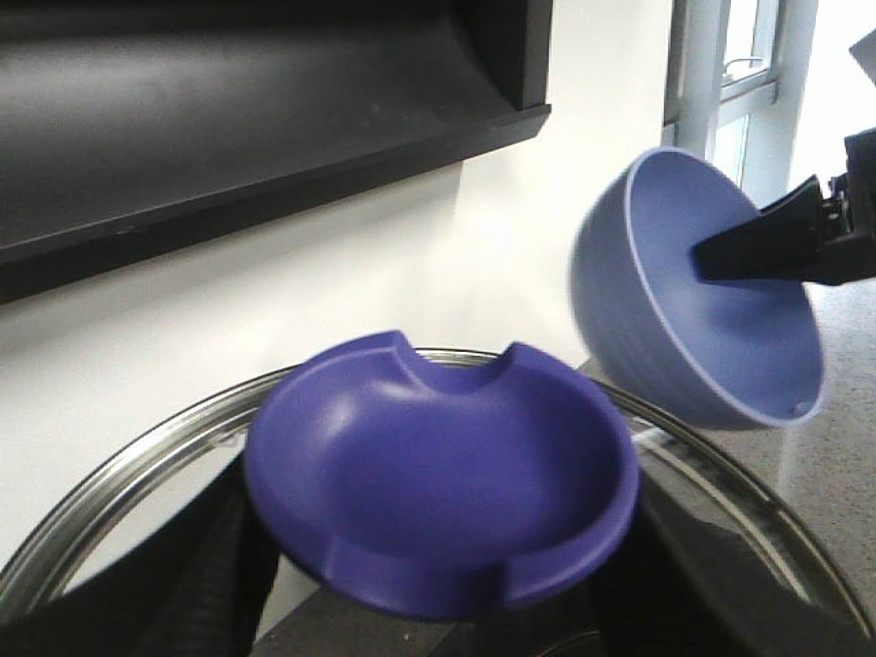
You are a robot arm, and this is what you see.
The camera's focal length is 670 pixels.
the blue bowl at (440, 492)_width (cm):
5.7
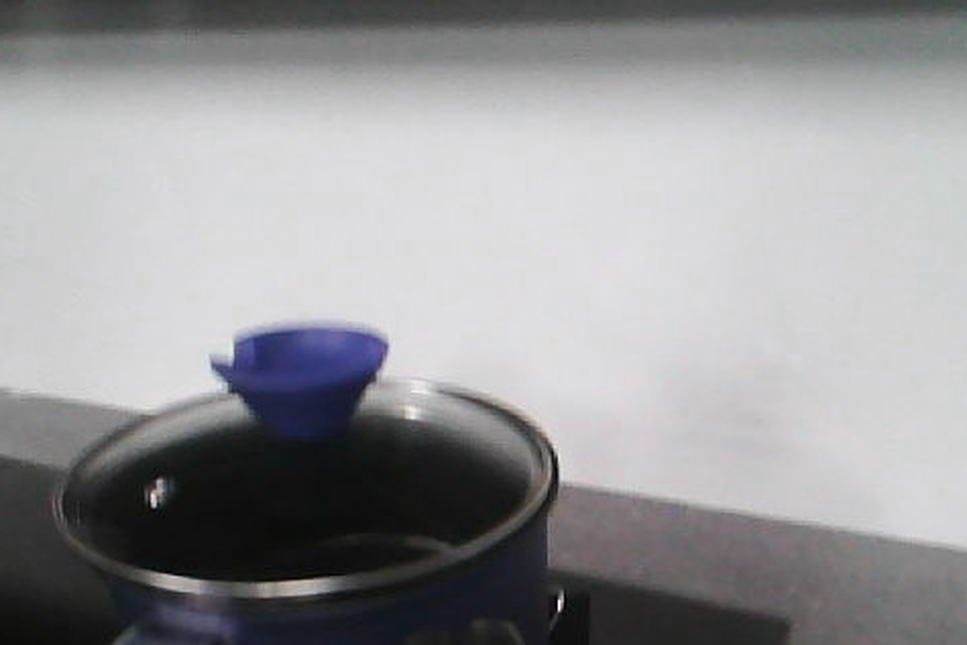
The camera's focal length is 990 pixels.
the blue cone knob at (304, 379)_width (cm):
4.6
